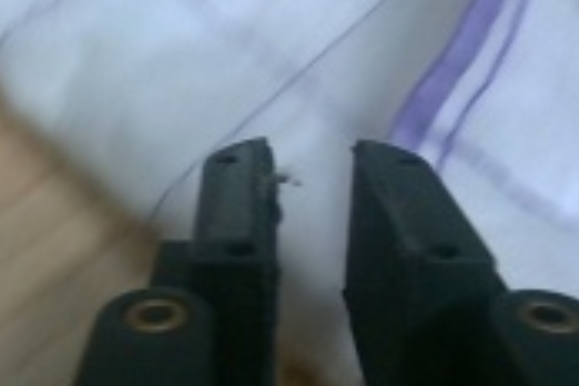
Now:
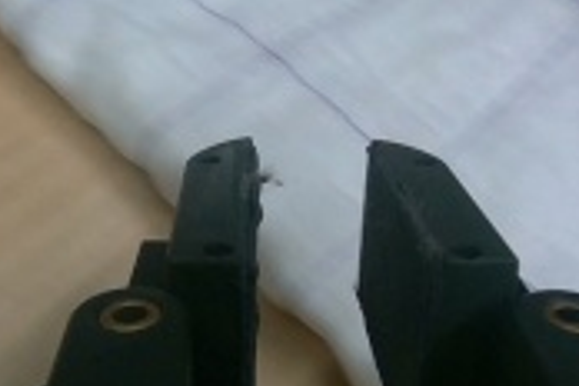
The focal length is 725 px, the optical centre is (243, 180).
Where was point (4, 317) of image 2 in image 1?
out of view
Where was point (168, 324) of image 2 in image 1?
on the gripper
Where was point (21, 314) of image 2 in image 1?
out of view
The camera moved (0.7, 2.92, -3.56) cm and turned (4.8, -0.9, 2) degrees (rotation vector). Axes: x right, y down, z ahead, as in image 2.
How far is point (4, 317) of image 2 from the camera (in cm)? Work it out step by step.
In image 1: out of view, so can't triangulate
Estimated depth ≈ 14.5 cm
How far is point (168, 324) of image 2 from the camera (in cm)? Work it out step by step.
In image 1: it moves with the camera, so can't triangulate
Estimated depth ≈ 6.5 cm
